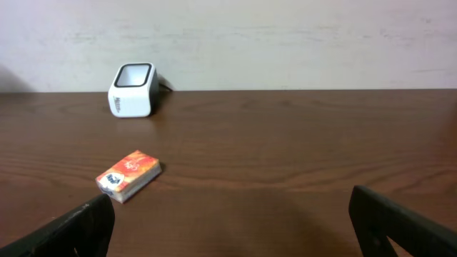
From the spot where the gripper fingertips meet, where is the white boxy barcode scanner? I want three numbers in centimeters, along the camera axes x right, y down, z forward. [-19.0, -11.3, 38.1]
